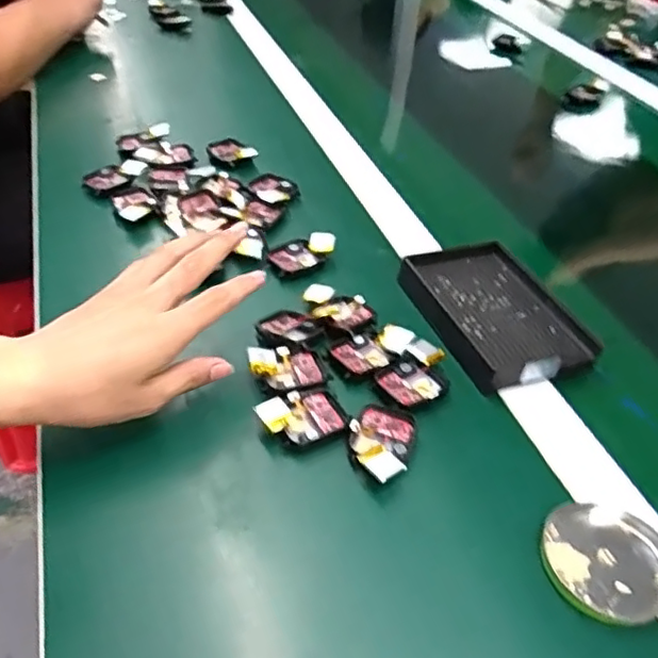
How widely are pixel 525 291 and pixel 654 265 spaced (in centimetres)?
80.5

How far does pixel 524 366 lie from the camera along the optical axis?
43.6 centimetres

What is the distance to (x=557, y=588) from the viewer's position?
331 millimetres

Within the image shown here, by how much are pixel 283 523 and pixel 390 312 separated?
20.3 centimetres

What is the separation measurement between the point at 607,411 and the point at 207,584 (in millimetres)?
302

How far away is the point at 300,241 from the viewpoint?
54.4 cm

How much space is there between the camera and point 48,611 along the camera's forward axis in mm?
317

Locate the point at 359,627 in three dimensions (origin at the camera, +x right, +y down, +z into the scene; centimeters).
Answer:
(1.5, 15.0, 31.2)

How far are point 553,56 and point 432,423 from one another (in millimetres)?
1241

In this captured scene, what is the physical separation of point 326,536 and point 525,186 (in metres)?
1.25

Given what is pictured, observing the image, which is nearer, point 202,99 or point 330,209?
point 330,209

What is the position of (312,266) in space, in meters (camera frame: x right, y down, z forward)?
(-0.014, -0.050, 0.523)

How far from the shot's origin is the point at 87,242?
1.878 feet

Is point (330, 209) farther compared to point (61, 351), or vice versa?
point (330, 209)

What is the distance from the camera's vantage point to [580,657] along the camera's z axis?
1.003 ft

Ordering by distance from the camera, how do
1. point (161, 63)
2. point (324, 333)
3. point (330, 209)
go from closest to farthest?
1. point (324, 333)
2. point (330, 209)
3. point (161, 63)

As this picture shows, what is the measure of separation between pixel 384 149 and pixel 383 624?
1.43m

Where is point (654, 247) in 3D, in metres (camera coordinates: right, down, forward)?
(0.574, -0.142, 1.179)

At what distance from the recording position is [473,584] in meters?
0.33

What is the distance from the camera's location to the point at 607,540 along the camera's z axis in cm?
35.3

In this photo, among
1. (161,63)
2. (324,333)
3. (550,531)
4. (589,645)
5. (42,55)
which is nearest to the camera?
(589,645)

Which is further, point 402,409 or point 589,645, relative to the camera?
point 402,409

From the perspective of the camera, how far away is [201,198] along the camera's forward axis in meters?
0.57
